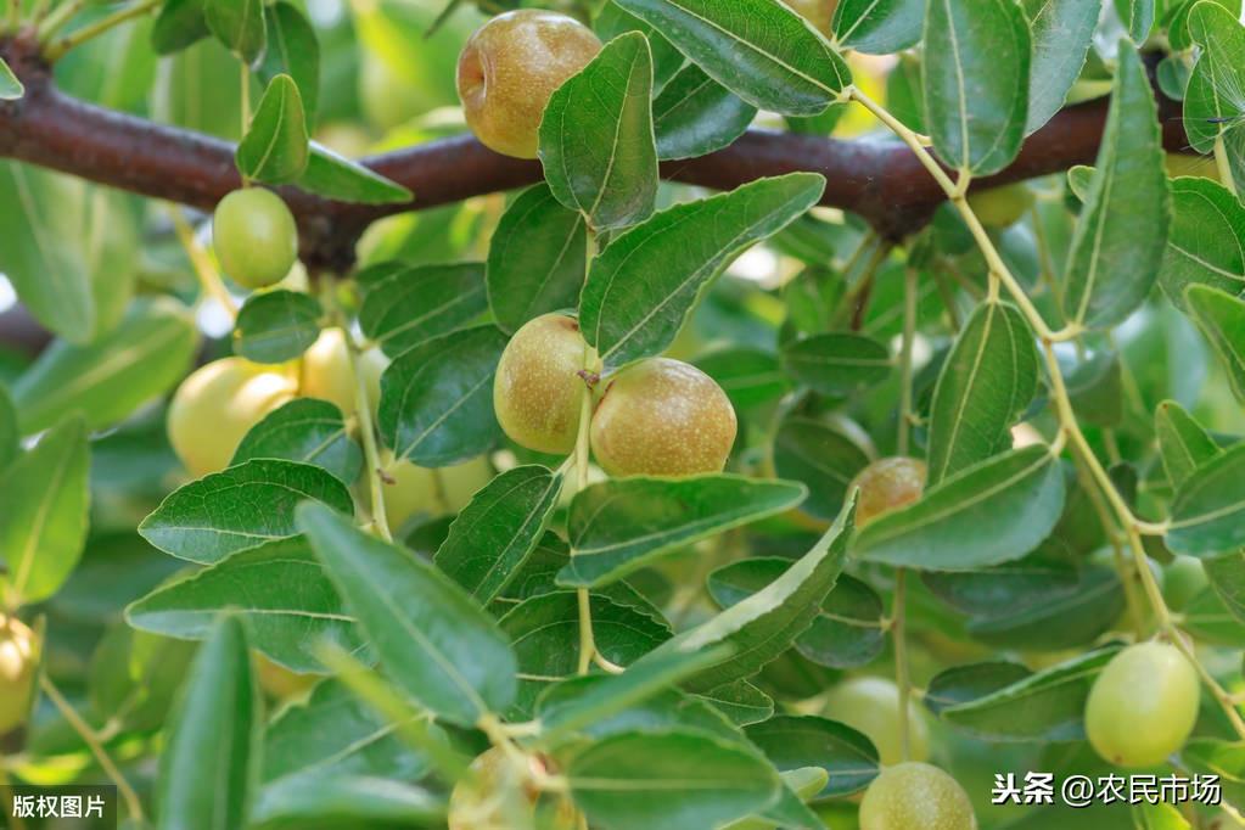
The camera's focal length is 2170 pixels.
**Question:** Which of the unripe green jujube at [520, 74] and the serrated green leaf at [1121, 209] is the camera farther from?
**Answer:** The unripe green jujube is further away.

**Question:** The length of the unripe green jujube at [520, 74] is what in cm?
**Answer:** 2.9 centimetres, roughly.

**Question:** How long is the serrated green leaf at [1121, 209] from one end to the other in cm?
**Answer:** I'd say 4.7 centimetres.

**Question:** Tell me the distance between the camera and the leaf stem at [95, 749]. I need it in cm.
**Answer:** Maybe 51.9 centimetres.

